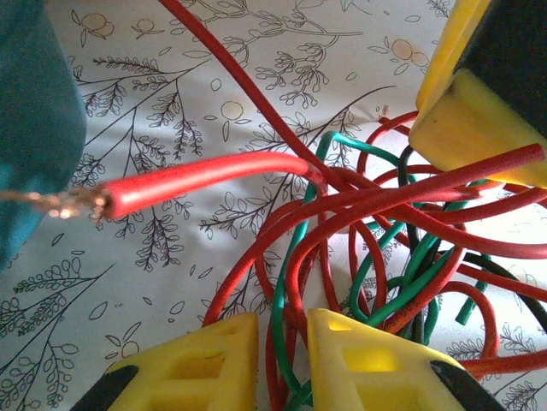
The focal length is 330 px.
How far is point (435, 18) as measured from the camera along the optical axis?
17.6 cm

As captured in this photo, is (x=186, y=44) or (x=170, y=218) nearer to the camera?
(x=170, y=218)

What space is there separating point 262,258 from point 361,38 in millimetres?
119

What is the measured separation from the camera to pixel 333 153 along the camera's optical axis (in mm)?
136

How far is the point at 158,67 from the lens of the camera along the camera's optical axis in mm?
135

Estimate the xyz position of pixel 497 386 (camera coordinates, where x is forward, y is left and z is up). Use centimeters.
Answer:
(11.6, -7.8, -6.3)

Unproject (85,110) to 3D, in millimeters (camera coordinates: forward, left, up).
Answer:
(113, 66, 33)

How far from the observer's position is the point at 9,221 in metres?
0.089

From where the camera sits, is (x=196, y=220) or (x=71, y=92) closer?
(x=71, y=92)

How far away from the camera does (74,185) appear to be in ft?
0.373

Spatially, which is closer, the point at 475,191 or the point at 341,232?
the point at 475,191

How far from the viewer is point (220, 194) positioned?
122 mm

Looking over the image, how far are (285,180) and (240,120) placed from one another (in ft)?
0.101

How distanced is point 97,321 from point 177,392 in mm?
56

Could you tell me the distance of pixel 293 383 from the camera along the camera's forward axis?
98 mm

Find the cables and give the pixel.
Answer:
[342, 205]

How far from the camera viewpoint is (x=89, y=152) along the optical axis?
11.8 cm

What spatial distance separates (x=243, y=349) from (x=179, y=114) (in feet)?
0.310
